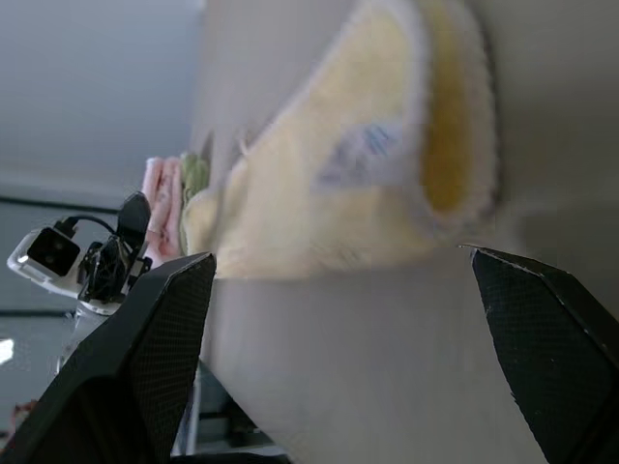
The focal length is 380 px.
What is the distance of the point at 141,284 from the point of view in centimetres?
7.3

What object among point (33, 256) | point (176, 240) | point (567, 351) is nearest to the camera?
point (567, 351)

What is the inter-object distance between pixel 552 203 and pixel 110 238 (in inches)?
15.40

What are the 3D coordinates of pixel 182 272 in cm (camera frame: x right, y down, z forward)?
(-2.6, 0.9, 8.0)

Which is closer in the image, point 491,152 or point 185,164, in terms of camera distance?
point 491,152

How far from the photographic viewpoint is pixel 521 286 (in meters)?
0.079

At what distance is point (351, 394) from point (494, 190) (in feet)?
0.384

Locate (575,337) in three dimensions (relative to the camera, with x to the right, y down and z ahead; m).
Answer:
(0.045, 0.018, 0.063)

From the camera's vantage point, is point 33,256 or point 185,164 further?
point 185,164

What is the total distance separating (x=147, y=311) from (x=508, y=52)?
118 mm

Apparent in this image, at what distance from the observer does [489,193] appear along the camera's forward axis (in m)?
0.113

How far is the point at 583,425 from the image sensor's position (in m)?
0.061

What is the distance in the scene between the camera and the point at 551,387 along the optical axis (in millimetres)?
69

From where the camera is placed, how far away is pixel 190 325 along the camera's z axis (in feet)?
0.268

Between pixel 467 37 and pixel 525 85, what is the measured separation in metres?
0.028

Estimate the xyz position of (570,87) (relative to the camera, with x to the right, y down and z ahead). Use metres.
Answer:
(0.068, -0.037, 0.096)

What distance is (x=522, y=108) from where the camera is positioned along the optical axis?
107mm

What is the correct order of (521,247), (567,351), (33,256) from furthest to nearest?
(33,256)
(521,247)
(567,351)

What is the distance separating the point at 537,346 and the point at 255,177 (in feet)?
0.865

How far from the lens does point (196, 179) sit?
58.9 cm

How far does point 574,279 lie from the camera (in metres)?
0.072

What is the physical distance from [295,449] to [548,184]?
0.705 feet

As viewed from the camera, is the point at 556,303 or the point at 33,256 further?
the point at 33,256
